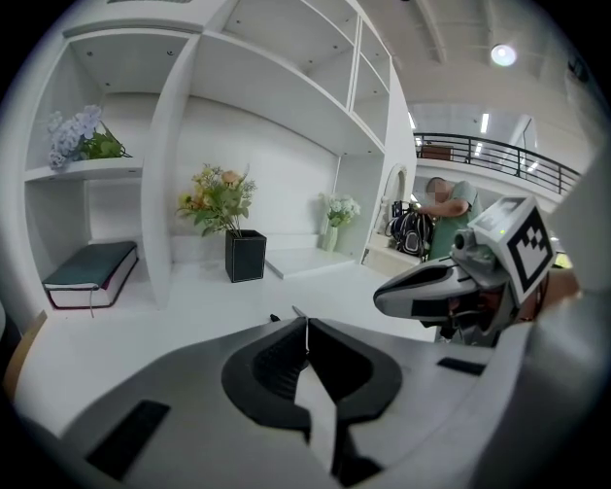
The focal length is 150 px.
1. Could you estimate how far the spot at pixel (368,221) is from the camera?
61.9 centimetres
2. Do you think the spot at pixel (424,217) or the spot at pixel (351,176) is closer to the camera?
the spot at pixel (351,176)
3. Checking: how far is the spot at pixel (210,184) from my camera right now?
32.5 centimetres
